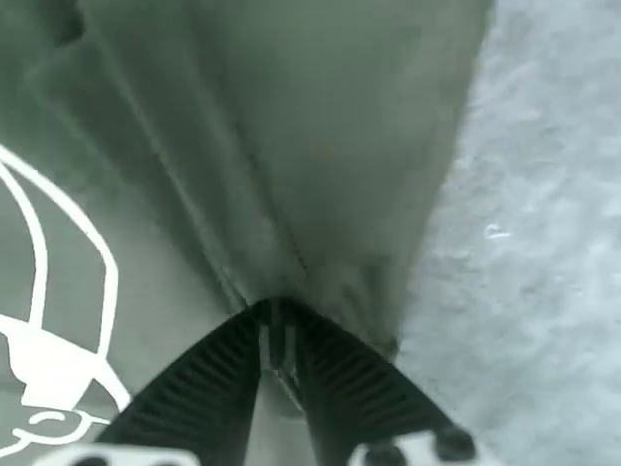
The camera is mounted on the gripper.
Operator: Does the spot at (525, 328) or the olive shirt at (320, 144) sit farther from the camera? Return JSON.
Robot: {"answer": "spot at (525, 328)"}
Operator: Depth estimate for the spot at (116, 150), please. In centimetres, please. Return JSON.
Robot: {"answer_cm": 11.5}
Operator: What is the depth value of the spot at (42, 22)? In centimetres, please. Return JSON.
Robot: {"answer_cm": 10.1}
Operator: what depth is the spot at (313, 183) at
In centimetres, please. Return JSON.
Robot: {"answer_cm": 12.3}
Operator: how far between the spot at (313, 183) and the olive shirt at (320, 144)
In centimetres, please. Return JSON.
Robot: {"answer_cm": 1.1}
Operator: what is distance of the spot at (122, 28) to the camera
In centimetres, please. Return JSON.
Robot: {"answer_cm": 10.4}
